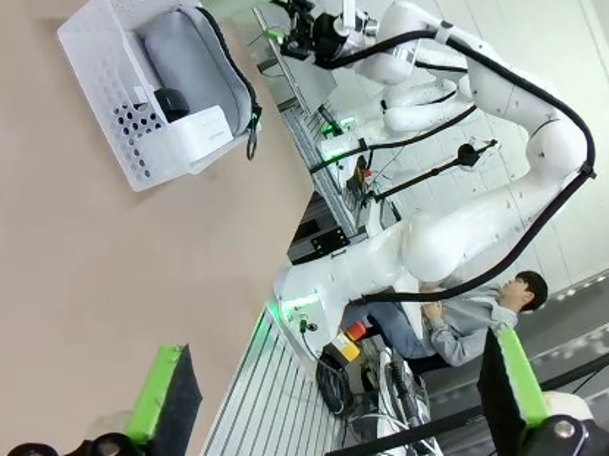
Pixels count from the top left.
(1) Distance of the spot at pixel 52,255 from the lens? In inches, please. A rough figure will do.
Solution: 15 in
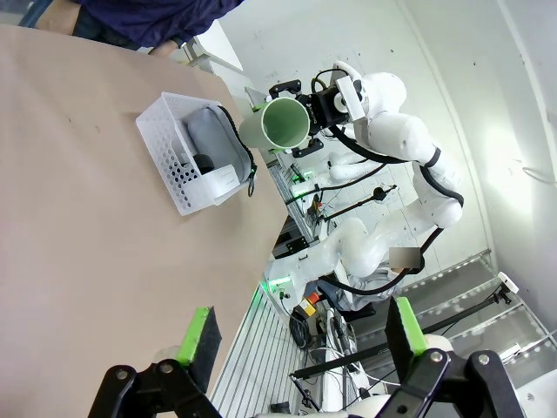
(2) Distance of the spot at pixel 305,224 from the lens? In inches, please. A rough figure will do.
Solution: 81 in
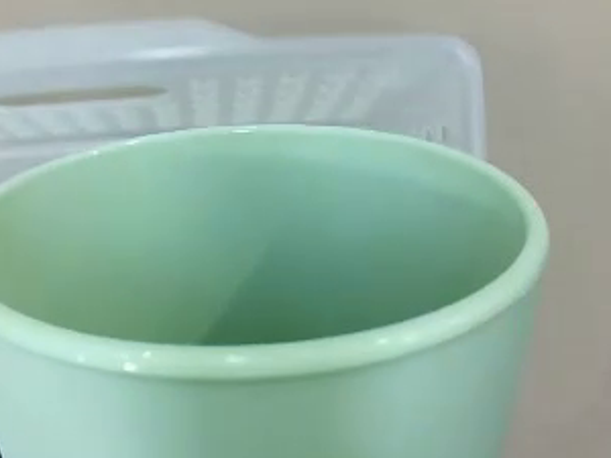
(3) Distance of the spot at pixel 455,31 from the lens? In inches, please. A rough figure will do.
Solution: 10 in
